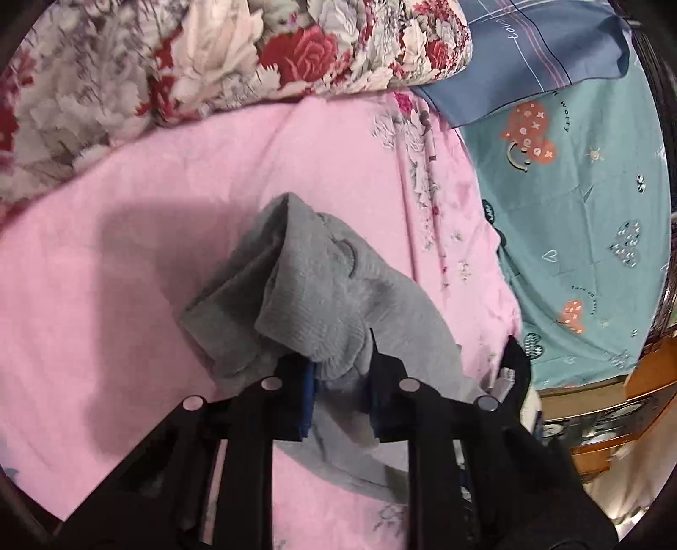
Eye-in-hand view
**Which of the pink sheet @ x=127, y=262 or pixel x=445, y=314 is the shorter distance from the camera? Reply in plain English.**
The pink sheet @ x=127, y=262 sits closer.

